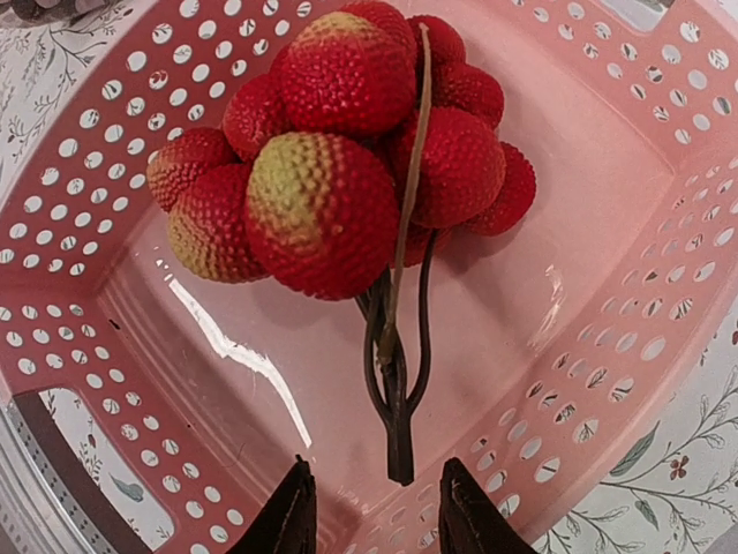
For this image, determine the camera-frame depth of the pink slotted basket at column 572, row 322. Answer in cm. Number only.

15.6

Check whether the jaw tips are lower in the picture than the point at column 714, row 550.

no

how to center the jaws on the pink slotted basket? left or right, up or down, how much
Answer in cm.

8.7 to the right, 0.2 up

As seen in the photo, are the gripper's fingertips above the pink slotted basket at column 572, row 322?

no

